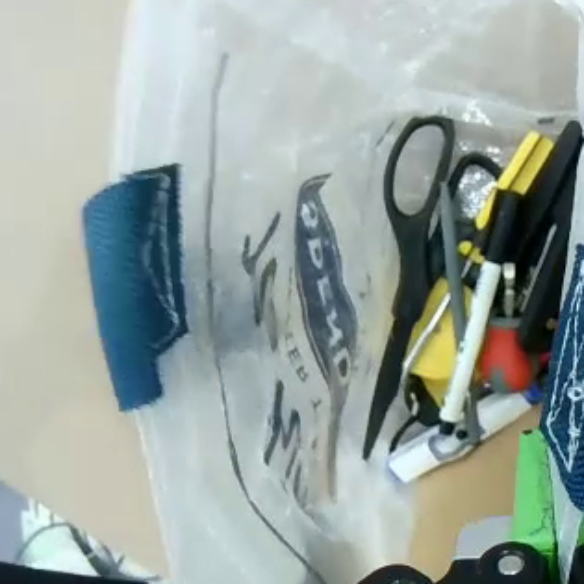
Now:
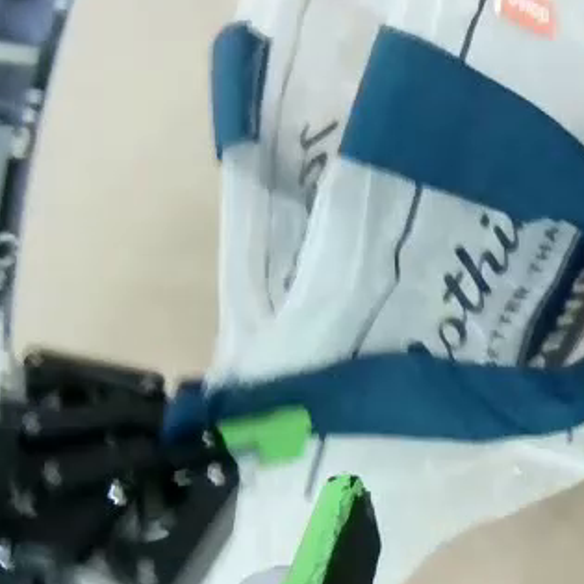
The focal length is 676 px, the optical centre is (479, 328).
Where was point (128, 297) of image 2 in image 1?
[24, 349]
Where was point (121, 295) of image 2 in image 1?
[15, 347]
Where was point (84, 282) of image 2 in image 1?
out of view
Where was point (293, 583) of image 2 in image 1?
on the gripper
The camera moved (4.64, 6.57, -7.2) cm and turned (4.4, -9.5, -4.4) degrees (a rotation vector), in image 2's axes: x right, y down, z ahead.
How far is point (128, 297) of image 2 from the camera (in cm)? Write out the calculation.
In image 1: (24, 349)
Lens distortion: too large to triangulate
Estimated depth ≈ 65.3 cm
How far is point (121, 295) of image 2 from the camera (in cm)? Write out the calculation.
In image 1: (15, 347)
Lens distortion: too large to triangulate
Estimated depth ≈ 65.9 cm
